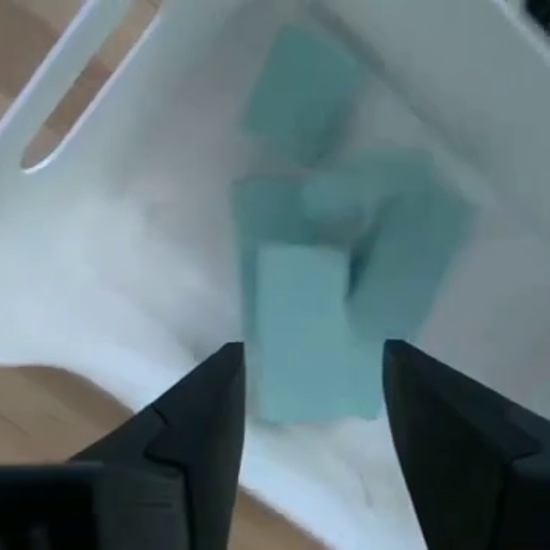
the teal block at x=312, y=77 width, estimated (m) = 0.035
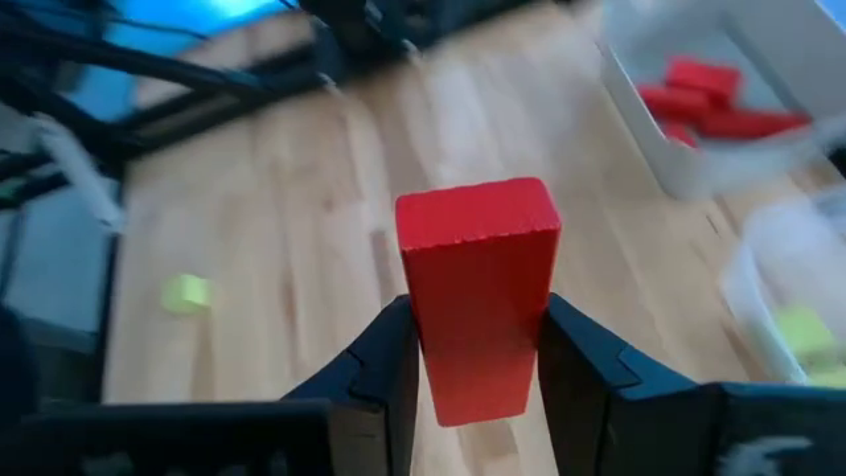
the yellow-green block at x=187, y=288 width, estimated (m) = 0.046
